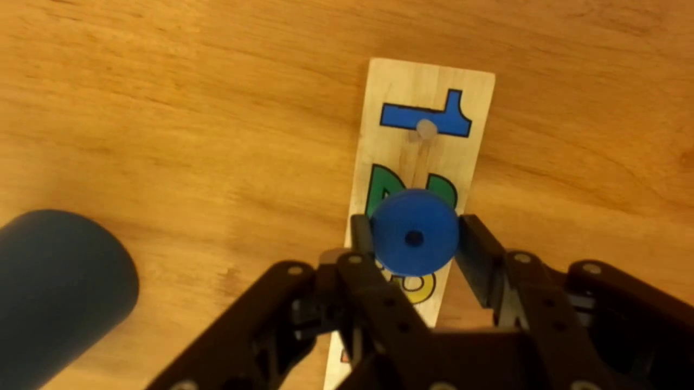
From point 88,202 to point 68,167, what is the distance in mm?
20

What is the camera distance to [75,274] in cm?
18.5

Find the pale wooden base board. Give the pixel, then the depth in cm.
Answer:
[434,89], 17.4 cm

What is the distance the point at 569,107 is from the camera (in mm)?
180

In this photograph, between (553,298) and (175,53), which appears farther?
(175,53)

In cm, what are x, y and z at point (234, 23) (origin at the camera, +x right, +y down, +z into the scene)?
(-4.9, -7.5, 17.3)

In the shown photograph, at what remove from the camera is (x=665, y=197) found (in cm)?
19.1

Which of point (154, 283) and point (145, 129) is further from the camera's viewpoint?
point (154, 283)

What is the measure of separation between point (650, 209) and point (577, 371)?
16.3cm

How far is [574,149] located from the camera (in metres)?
0.186

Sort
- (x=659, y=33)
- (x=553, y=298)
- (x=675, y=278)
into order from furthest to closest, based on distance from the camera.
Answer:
1. (x=675, y=278)
2. (x=659, y=33)
3. (x=553, y=298)

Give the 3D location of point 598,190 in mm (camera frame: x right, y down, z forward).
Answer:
(121, -3, 192)

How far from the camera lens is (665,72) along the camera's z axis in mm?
173

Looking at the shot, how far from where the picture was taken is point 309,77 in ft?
0.588

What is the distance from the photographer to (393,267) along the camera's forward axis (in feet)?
0.541

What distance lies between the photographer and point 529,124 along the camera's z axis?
18.3 cm

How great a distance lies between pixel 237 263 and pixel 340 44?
12.3cm

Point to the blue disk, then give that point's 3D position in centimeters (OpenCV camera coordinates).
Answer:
(415, 214), at (2.7, 0.7, 16.2)

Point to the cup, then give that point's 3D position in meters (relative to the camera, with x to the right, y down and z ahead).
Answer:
[59,292], at (-0.127, 0.042, 0.176)

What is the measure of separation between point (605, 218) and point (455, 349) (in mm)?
151
